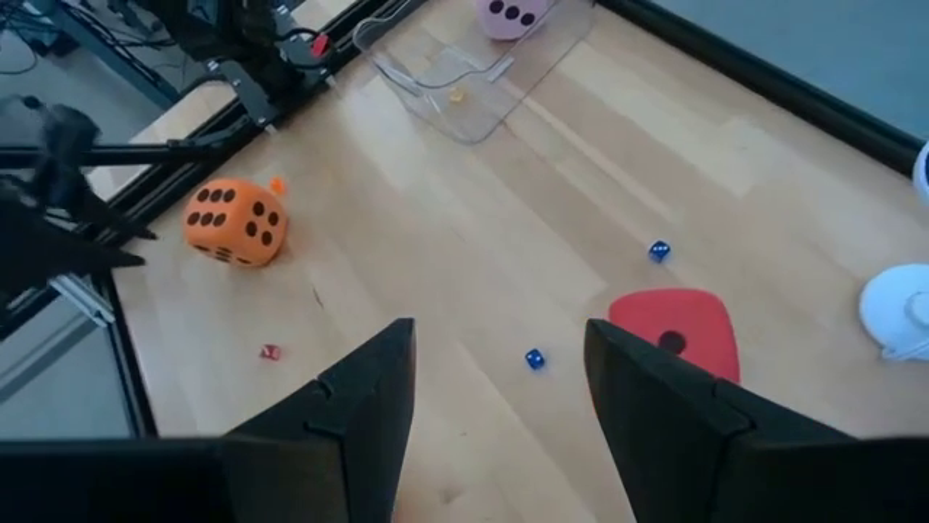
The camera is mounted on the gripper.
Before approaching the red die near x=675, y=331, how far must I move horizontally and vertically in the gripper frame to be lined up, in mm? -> 136 to the right and 105 down
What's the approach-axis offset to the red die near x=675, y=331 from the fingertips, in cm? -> 19.0
